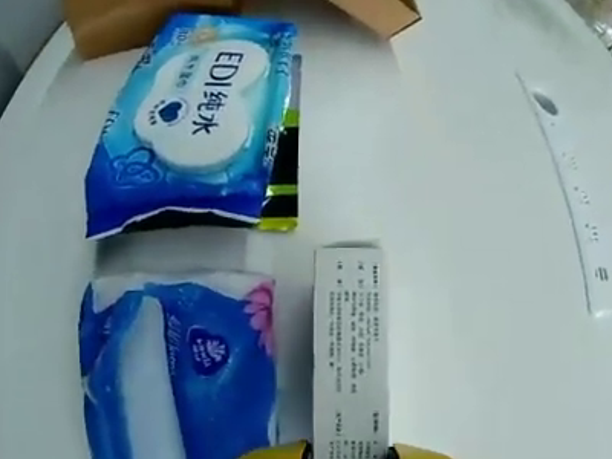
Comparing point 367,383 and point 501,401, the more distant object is point 501,401.
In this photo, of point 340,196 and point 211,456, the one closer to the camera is point 211,456.
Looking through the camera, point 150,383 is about 98 millimetres away.
